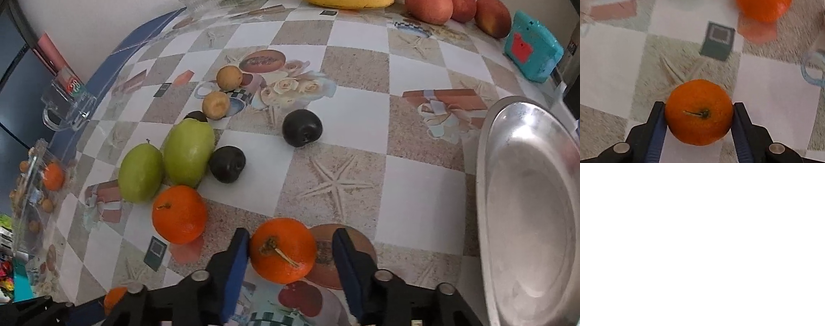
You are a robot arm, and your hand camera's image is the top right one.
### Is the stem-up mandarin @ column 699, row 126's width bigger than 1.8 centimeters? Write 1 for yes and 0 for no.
1

